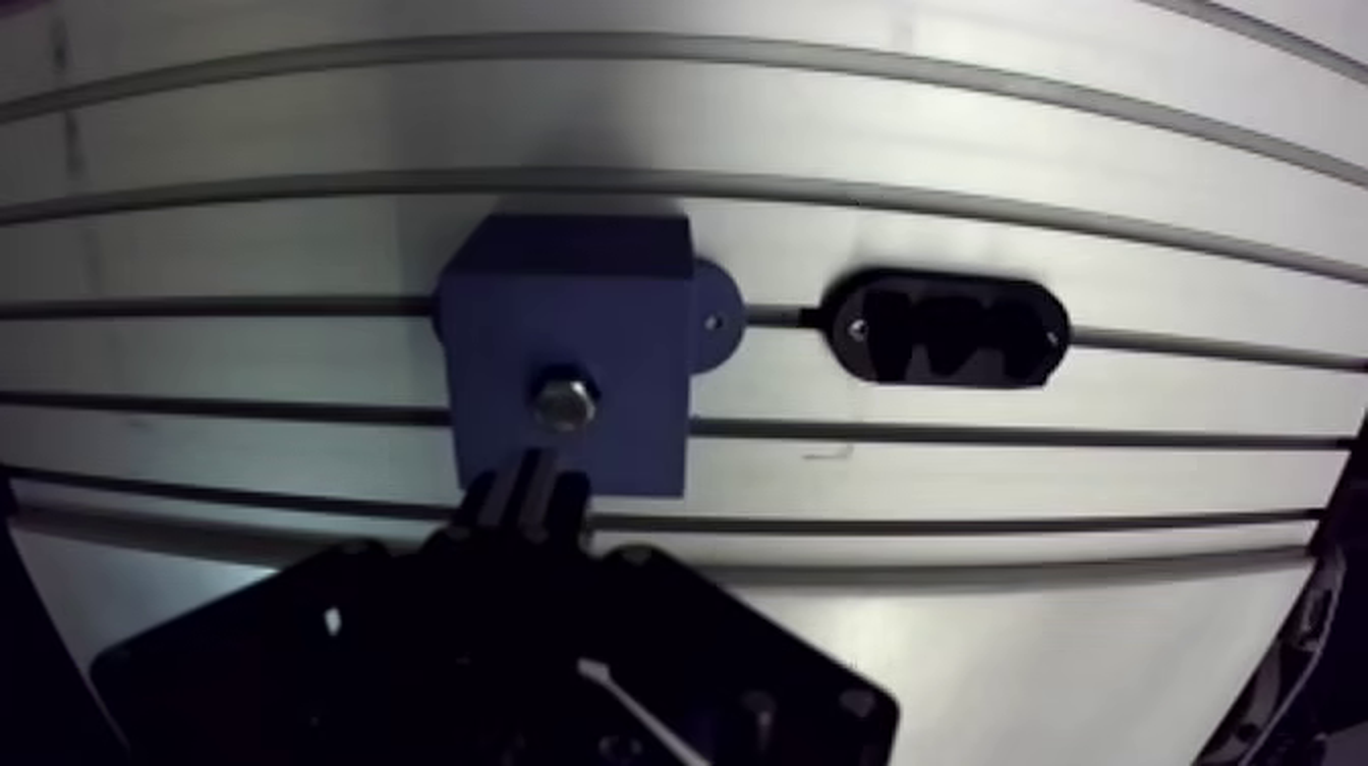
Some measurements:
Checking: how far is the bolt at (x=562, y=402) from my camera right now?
Around 226 mm
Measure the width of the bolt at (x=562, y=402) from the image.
Around 18 mm
